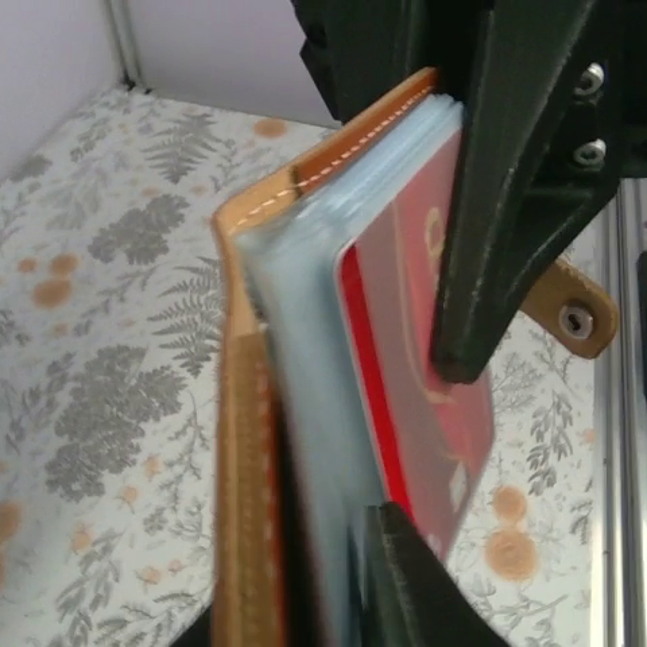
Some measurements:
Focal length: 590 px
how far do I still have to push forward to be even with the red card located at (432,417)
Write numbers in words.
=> two centimetres
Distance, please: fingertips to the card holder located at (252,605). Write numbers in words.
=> four centimetres
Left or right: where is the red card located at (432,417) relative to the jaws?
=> right
